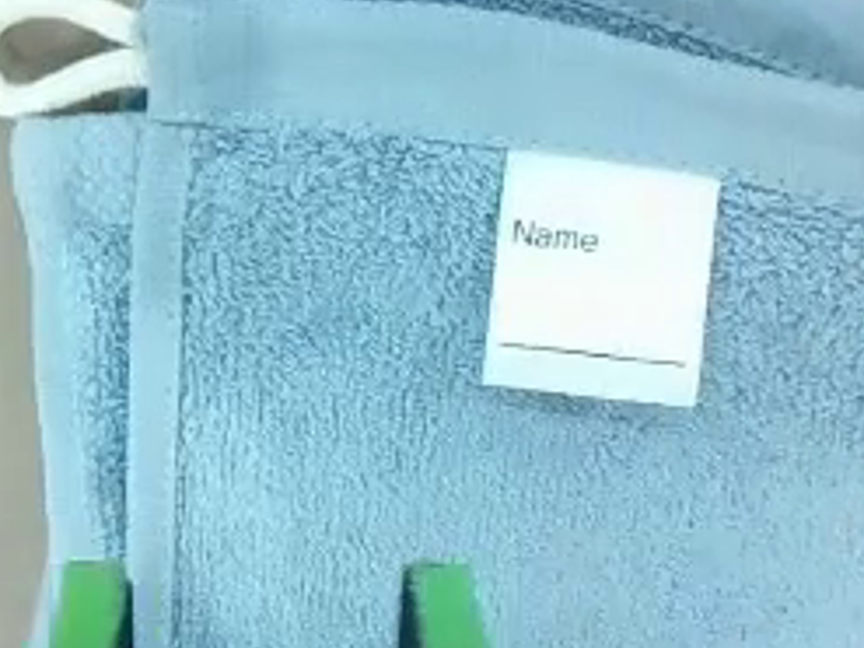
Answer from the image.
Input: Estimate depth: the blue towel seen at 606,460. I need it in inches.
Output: The camera is 7in from the blue towel seen at 606,460.
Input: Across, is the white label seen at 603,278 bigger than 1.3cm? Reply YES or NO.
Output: YES
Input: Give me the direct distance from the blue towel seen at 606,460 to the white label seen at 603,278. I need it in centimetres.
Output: Roughly 3cm in a straight line.
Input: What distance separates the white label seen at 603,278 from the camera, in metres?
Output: Close to 0.18m.
